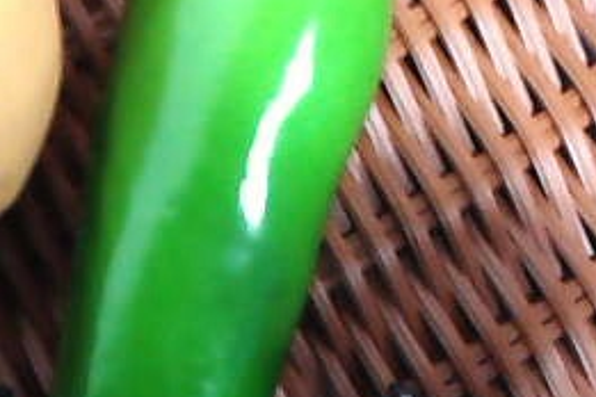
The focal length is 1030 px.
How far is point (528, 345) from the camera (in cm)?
14.9
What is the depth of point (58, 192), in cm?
14.9
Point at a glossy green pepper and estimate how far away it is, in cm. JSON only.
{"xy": [250, 65], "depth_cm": 12.2}
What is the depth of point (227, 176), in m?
0.123
